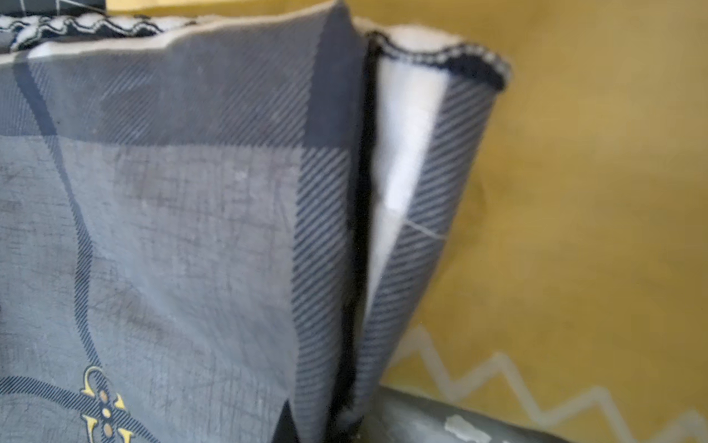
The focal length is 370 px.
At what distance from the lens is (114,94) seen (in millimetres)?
89

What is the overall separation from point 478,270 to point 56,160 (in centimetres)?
13.5

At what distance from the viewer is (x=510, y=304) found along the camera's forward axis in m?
0.098

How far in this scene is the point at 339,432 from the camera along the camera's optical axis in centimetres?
8.1

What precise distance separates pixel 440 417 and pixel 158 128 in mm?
105

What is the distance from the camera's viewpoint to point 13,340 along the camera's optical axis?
15.4cm

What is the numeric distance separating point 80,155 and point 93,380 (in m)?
0.093

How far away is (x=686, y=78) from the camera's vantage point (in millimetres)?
78

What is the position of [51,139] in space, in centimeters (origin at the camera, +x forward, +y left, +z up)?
(11.0, 10.0, 2.5)

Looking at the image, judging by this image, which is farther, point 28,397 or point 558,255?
point 28,397

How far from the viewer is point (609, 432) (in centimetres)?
10.0

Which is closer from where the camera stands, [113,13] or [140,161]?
[140,161]

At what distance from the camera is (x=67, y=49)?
0.099m

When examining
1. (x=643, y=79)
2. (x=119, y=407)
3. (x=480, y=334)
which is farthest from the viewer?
(x=119, y=407)

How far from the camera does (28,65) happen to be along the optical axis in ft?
0.347

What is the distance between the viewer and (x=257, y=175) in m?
0.071

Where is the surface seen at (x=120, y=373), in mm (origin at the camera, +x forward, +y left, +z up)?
(132, 88, -53)

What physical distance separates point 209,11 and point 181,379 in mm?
107

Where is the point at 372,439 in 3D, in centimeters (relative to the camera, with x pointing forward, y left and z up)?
(12.4, -0.5, -6.4)

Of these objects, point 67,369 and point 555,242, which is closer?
point 555,242

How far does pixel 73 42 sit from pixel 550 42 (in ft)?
0.425

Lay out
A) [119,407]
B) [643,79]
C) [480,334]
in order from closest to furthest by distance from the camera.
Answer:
1. [643,79]
2. [480,334]
3. [119,407]

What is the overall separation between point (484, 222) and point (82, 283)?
139mm
